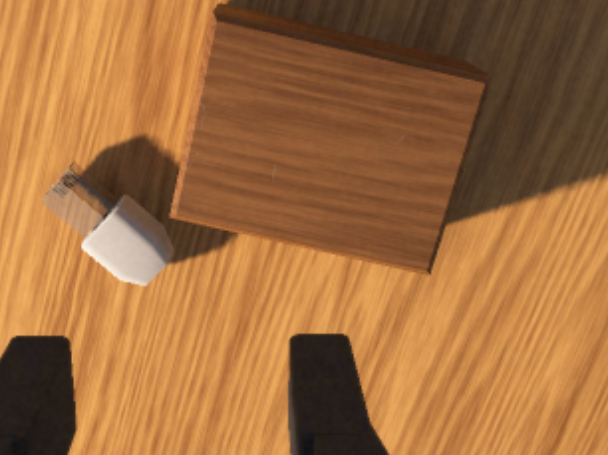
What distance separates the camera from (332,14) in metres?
0.220

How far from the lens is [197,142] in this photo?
19.7cm

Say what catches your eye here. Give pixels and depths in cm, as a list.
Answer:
- block (326,140): 19.8 cm
- plug (110,227): 22.0 cm

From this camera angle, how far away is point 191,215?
20.2cm

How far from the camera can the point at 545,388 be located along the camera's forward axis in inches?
10.00

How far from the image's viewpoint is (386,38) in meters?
0.222

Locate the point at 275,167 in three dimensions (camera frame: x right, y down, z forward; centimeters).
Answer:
(-0.7, -1.3, 20.0)

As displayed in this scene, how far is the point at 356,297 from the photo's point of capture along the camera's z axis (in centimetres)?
24.3

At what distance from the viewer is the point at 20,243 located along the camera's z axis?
9.25 inches

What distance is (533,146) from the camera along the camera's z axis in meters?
0.232
